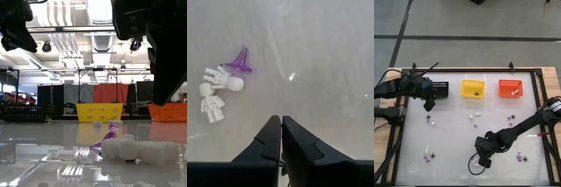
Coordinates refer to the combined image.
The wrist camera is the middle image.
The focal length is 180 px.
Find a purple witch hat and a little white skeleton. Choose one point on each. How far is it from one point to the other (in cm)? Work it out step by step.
Purple witch hat: pixel (241, 60), depth ≈ 15.2 cm
Little white skeleton: pixel (212, 102), depth ≈ 15.5 cm
Difference across the image ≈ 4.4 cm
Depth difference = 15.5 - 15.2 = 0.3 cm
Distance = sqrt(difference across the image^2 + depth difference^2) = sqrt(4.4^2 + 0.3^2) = 4.4 cm
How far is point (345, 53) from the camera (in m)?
0.132
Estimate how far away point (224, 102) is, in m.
0.158
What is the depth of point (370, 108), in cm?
13.0
